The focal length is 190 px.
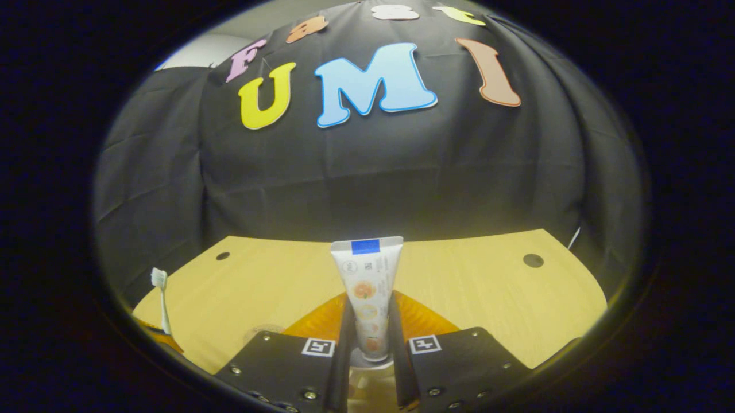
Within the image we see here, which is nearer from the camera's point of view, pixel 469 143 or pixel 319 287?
pixel 319 287

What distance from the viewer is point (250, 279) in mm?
336

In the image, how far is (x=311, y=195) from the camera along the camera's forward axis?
0.55 meters

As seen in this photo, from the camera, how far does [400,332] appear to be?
0.08 meters

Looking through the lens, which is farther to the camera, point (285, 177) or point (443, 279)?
point (285, 177)

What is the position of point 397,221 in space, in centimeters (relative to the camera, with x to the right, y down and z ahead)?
(8.1, 3.1, 50.0)

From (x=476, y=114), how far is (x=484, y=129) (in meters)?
0.05

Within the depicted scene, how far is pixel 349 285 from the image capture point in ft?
0.37

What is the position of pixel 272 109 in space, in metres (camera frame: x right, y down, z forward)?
(-0.351, -0.425, 0.514)

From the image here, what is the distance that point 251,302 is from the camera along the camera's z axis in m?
0.26

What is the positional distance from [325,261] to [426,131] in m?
0.43

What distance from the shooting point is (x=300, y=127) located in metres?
0.50

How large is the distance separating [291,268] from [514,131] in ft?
2.29

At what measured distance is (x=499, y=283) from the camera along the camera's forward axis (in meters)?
0.24

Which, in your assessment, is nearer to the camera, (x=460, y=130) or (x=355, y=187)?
(x=460, y=130)

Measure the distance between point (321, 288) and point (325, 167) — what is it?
1.214 feet

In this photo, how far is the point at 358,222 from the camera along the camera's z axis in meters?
0.53

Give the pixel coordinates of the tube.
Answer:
[367,292]
